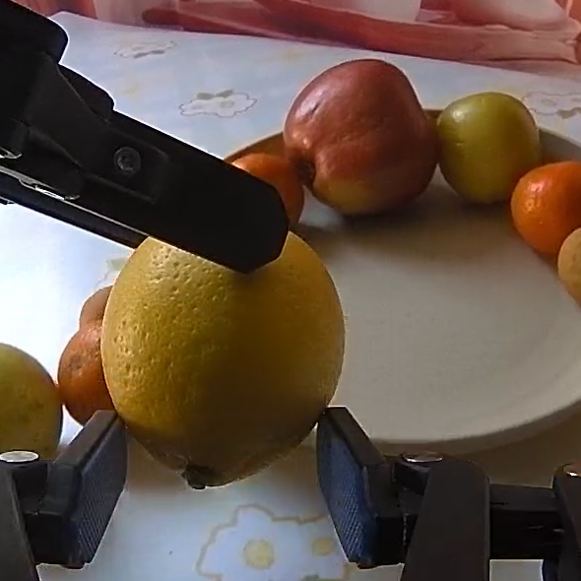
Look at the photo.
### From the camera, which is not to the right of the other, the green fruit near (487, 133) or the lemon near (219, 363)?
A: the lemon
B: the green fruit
A: the lemon

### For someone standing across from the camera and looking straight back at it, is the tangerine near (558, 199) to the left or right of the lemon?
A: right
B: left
B: left

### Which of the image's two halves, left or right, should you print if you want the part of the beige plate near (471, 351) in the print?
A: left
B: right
B: right

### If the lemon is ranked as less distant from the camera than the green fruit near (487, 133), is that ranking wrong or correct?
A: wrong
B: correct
B: correct

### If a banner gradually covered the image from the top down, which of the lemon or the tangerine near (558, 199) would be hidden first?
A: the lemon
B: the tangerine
B: the tangerine

